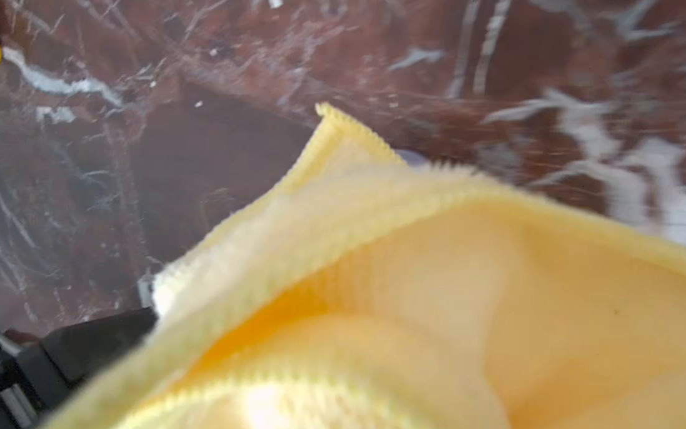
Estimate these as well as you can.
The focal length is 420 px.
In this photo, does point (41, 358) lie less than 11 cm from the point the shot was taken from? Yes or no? No
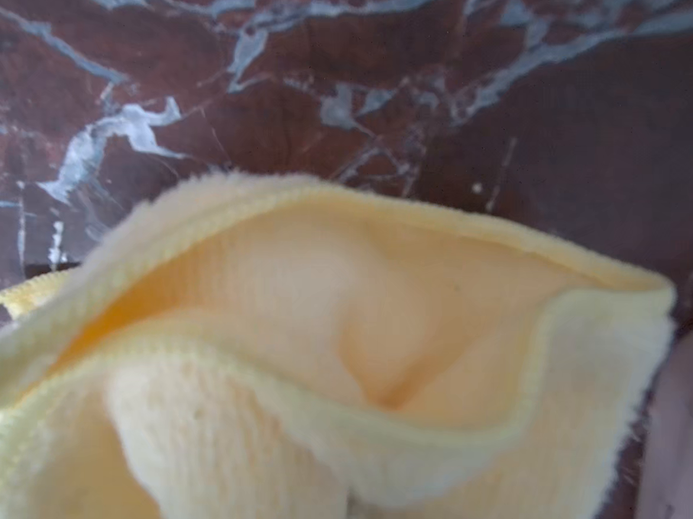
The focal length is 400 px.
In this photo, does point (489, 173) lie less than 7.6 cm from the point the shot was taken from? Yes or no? No
